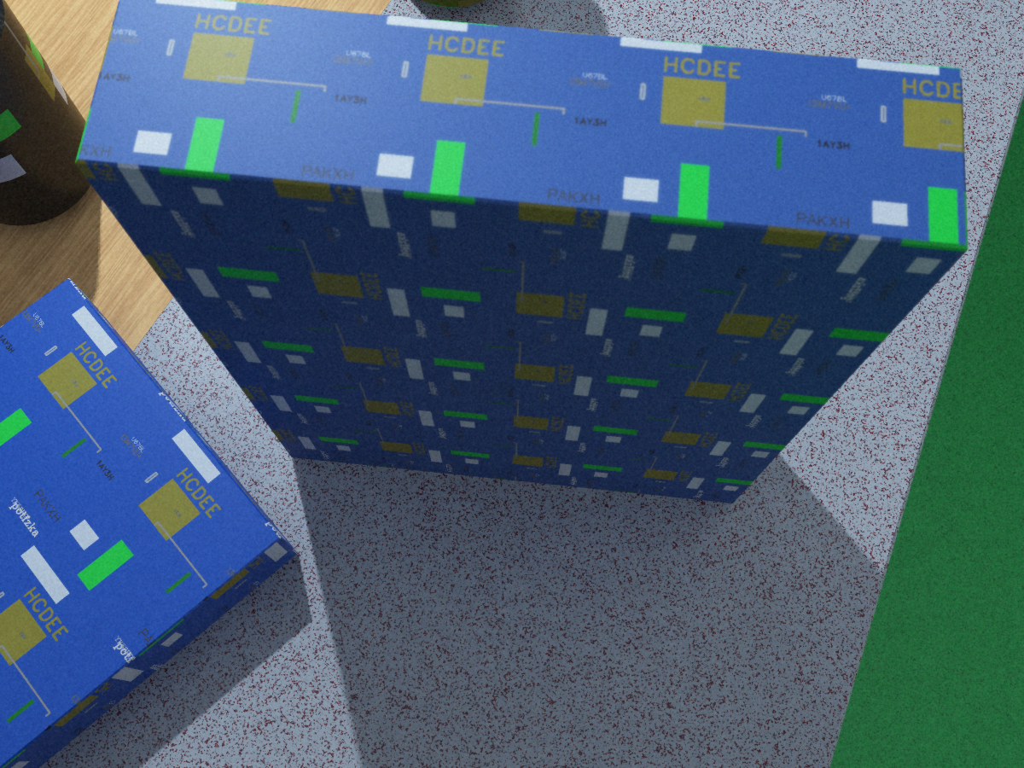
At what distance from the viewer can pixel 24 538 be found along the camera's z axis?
1.575 feet

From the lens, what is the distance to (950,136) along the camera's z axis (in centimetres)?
26.9

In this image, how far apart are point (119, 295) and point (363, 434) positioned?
177mm

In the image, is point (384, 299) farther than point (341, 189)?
Yes

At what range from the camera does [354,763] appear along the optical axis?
0.490 metres

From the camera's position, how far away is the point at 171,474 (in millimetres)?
490

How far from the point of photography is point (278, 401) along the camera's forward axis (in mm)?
444

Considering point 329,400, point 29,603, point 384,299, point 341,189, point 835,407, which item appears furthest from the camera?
point 835,407

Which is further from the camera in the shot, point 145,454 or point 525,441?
point 145,454

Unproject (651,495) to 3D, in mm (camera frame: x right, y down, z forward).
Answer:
(69, 55, 531)

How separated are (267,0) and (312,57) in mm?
386

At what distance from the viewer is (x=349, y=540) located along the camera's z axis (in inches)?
20.57

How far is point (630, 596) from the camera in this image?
515mm

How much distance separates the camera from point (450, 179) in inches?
10.40

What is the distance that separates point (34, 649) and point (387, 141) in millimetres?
317

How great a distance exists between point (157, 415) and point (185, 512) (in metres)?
0.049

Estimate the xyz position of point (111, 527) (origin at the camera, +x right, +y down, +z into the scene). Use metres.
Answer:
(-0.180, 0.065, 0.482)
